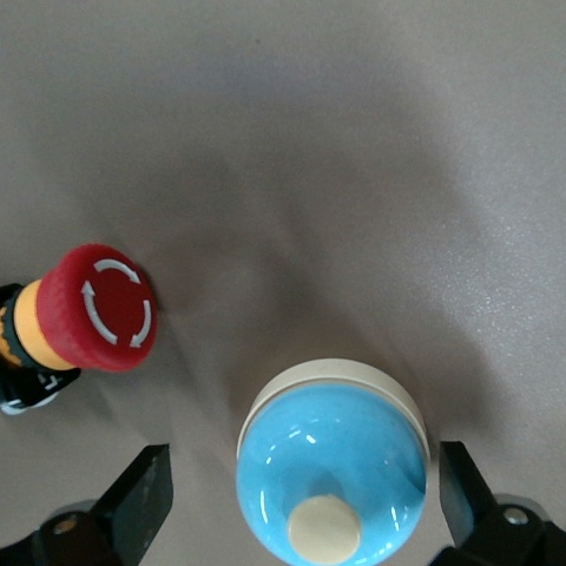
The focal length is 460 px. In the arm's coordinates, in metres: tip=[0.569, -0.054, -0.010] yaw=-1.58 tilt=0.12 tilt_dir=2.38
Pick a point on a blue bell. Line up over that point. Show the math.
Blue bell: at (333, 466)
Spot straight below the gripper: (305, 451)
Offset right in the image ~ 0.013 m
Offset up in the image ~ 0.019 m (measured parallel to the ground, though from here the point appears below the landing spot)
Image right, in the arm's axes = (cos(yaw), sin(yaw)) = (cos(-1.58), sin(-1.58)) = (-0.009, -1.000)
Image up, in the arm's axes = (-sin(yaw), cos(yaw)) = (1.000, -0.009)
Move = offset right * image right + offset up * image up = 0.013 * (-0.009, -1.000) + 0.019 * (1.000, -0.009) = (0.019, -0.013) m
Goal = tip + move = (0.569, -0.054) + (0.019, -0.013) = (0.588, -0.067) m
Distance to move = sqrt(0.019**2 + (-0.013)**2) = 0.023 m
Lined up already (within 0.02 m)? 0.023 >= 0.02, so no
